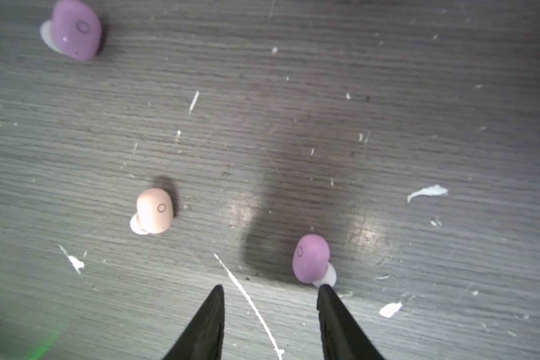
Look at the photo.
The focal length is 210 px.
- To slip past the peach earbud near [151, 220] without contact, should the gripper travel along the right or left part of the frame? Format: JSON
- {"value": "right"}
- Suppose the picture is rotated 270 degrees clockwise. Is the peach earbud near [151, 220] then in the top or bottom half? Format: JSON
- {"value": "bottom"}
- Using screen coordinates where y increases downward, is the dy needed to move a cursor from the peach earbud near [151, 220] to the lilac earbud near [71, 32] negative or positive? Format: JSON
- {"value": "negative"}
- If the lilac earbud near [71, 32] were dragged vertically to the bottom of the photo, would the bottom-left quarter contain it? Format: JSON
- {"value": "yes"}
